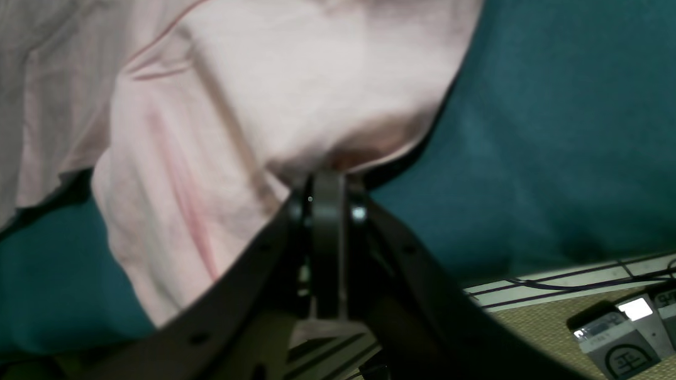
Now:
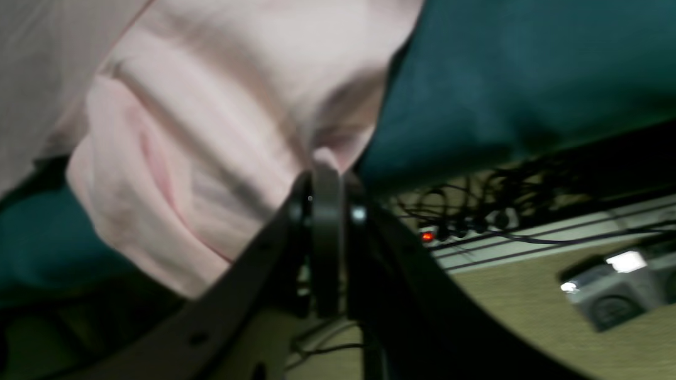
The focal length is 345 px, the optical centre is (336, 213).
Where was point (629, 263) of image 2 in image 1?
[639, 310]
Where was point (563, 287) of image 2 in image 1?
[575, 334]
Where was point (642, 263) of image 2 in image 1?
[652, 311]
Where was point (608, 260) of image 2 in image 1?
[619, 308]
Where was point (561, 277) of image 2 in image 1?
[573, 325]
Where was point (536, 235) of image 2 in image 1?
[542, 280]
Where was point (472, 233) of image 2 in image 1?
hidden
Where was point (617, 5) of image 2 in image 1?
[642, 145]
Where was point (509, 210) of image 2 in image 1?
hidden
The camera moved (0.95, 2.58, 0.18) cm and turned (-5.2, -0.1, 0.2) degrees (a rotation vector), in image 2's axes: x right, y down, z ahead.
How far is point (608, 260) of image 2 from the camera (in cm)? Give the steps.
Same point in image 1: (619, 308)
Lens distortion: small
With the camera's turn undone = (619, 308) rotated by (5.2, 0.1, -0.2) degrees = (615, 274)
Parallax in y = 274 - 260 = 14 px
Pixels from centre = 274 - 213 = 61 px
Depth = (focal length · move down - pixels from centre · move ahead) / parallax = (345 · 2.58 - 61 · 0.18) / 14 = (890.1 - 10.98) / 14 = 879.12 / 14 = 62.8 cm
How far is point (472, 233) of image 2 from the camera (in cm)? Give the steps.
Same point in image 1: hidden, so can't triangulate
Estimated depth ≈ 74.3 cm
